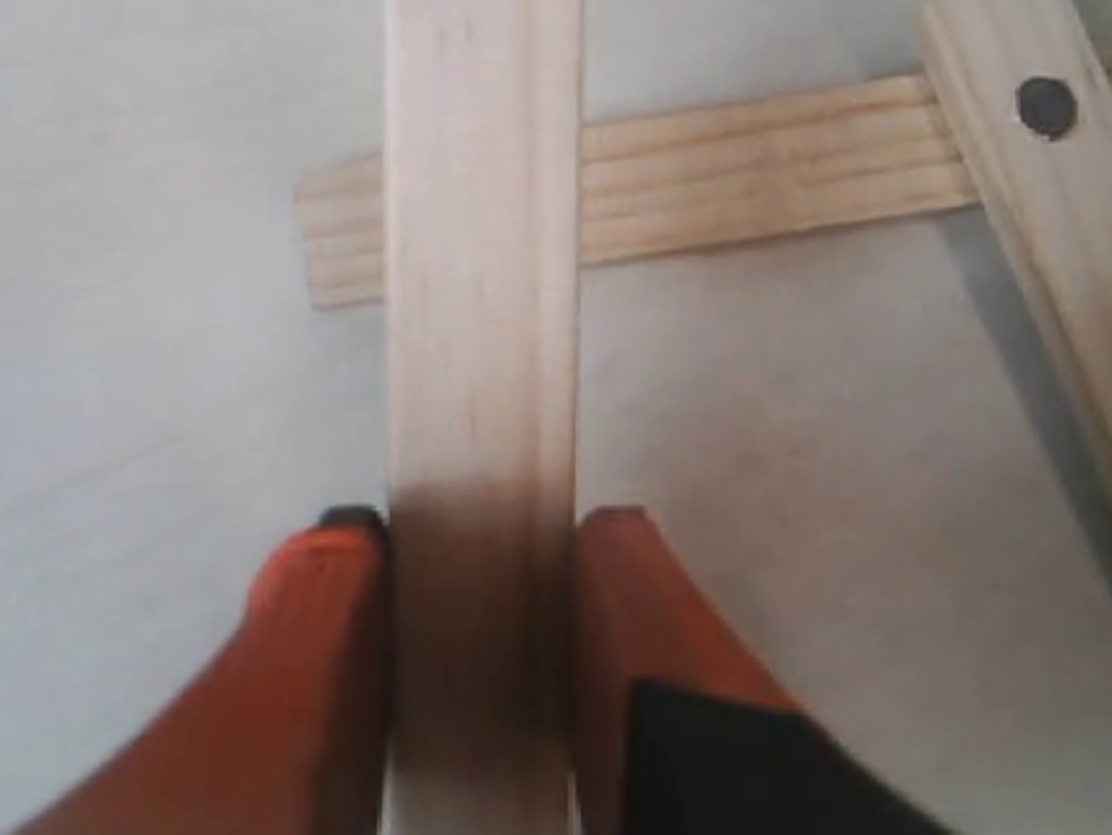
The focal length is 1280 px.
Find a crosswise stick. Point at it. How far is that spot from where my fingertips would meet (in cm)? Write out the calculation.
Where the fingertips would meet: pixel (489, 602), depth ≈ 12.0 cm
Crosswise stick: pixel (485, 40), depth ≈ 10.5 cm
Ahead = object depth − fingertip depth = 10.5 − 12.0 = -1.5 cm
Right of the fingertips ≈ -0.1 cm
Down from the fingertips ≈ -5.0 cm
Total distance = √(ahead² + right² + down²) = √((-1.5)² + (-0.1)² + (-5.0)²) = 5.2 cm
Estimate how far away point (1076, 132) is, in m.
0.162
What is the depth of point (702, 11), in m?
0.174
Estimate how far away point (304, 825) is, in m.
0.068
